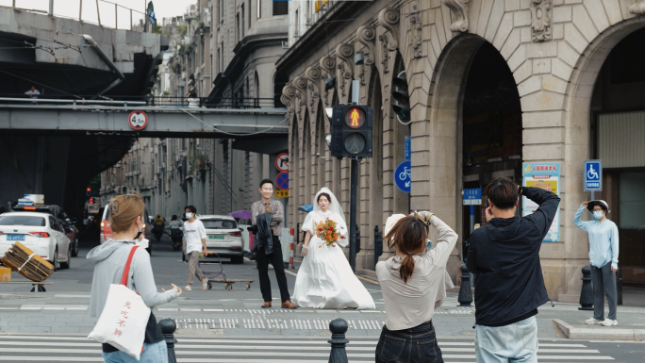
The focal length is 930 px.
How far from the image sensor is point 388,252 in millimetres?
24750

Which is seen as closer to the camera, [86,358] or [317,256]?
[86,358]

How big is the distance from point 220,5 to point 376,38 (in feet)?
151

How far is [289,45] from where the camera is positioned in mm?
45312

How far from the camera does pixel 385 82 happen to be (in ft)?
84.8

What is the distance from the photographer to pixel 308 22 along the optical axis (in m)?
39.6

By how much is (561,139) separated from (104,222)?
60.2 feet

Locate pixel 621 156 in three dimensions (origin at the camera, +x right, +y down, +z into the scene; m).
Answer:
(6.65, -0.57, 20.58)

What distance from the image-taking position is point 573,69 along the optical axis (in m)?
17.8

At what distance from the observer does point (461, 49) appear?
2122cm

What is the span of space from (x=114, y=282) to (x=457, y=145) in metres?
17.7

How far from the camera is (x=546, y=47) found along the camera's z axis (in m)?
18.1

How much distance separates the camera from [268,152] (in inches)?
1858

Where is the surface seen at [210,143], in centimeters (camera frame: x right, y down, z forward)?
(-907, -306, 7519)

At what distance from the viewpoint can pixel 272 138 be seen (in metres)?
46.8

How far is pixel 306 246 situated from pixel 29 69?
3524 cm

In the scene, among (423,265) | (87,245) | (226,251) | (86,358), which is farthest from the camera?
(87,245)

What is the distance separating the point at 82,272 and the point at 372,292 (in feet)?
32.0

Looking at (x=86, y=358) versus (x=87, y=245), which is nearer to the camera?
(x=86, y=358)

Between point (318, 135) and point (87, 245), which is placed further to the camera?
point (87, 245)

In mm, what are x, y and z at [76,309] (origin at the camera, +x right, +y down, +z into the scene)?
(-3744, 1955, 14117)

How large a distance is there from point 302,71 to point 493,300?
33.4 metres

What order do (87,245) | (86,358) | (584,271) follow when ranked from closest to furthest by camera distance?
(86,358)
(584,271)
(87,245)
